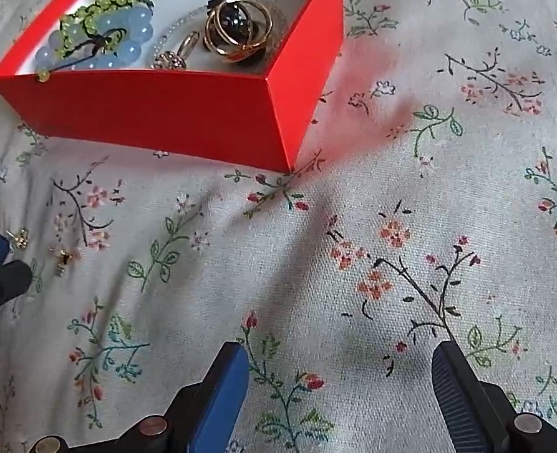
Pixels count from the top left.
1. Estimate the distance from the camera to the point at (456,140). Roughly is fine. Reply in plain English.
The point at (456,140) is at a depth of 15 cm.
2. Would you say the point at (70,167) lies more than 33 cm from where the camera is? (yes/no)
No.
3. Distance of the point at (227,397) from the lens? Roughly is fine. Reply in plain English.
The point at (227,397) lies at roughly 10 cm from the camera.
4. Find the distance between the point at (289,141) and the camera. Roughly is fine. Reply in plain English.
The camera's distance to the point at (289,141) comes out to 15 cm.
